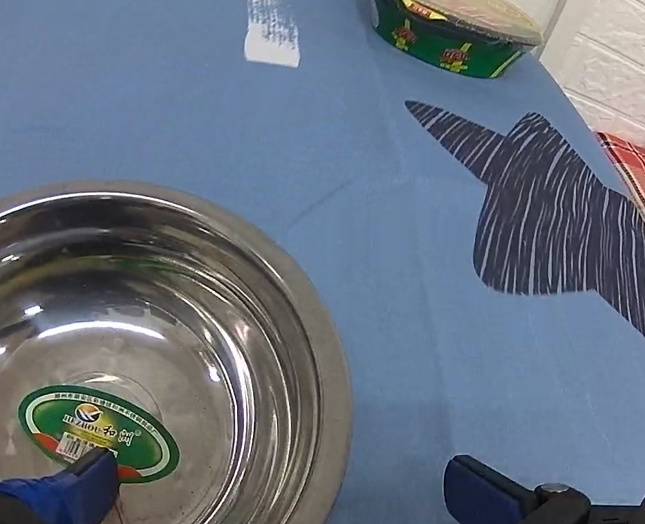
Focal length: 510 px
<question>What's the camera's distance to pixel [259, 174]? Report lengths in cm.</question>
<answer>25.1 centimeters</answer>
<question>depth check: the stainless steel bowl at [94, 391] vs pixel [23, 155], which is farther</question>
<answer>pixel [23, 155]</answer>
<question>Determine whether pixel [135, 392] is positioned at a distance of less than 9 centimeters from the camera. Write 1 for yes and 0 for no.</question>
<answer>0</answer>
<question>Estimate how far from the lens pixel [552, 16] is. Report lengths in cm.</question>
<answer>49.1 centimeters</answer>
<question>How far is pixel [229, 359] from me, looking through this camera? Report lengths in cm.</question>
<answer>14.2 centimeters</answer>
<question>Which is further off, pixel [173, 132] or pixel [254, 58]?</question>
<answer>pixel [254, 58]</answer>
<question>In the actual world, pixel [259, 174] is how far from the stainless steel bowl at [94, 391]? Report lengths in cm.</question>
<answer>14.5 centimeters</answer>
<question>How far is pixel [552, 16] from pixel [254, 58]? Report lengths in cm.</question>
<answer>36.6 centimeters</answer>
